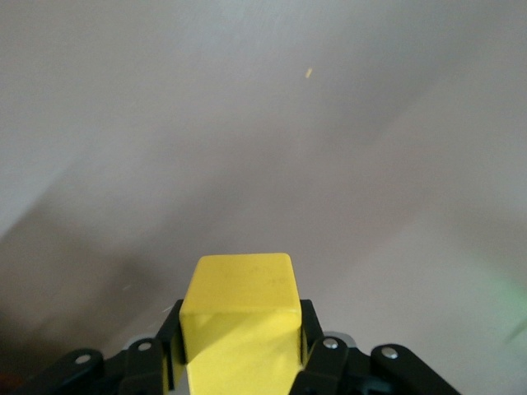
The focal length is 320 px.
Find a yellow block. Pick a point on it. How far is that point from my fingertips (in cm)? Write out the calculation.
Where the fingertips would meet: pixel (244, 314), depth ≈ 16.4 cm
Yellow block: pixel (240, 314), depth ≈ 12.2 cm
Forward = object depth - fingertip depth = 12.2 - 16.4 = -4.2 cm
Right of the fingertips ≈ 0.1 cm
Down from the fingertips ≈ -1.5 cm
Total distance = sqrt(forward^2 + right^2 + down^2) = sqrt((-4.2)^2 + 0.1^2 + (-1.5)^2) = 4.5 cm
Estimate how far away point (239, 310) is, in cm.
12.2
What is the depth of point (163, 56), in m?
0.282
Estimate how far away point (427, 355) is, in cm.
45.7
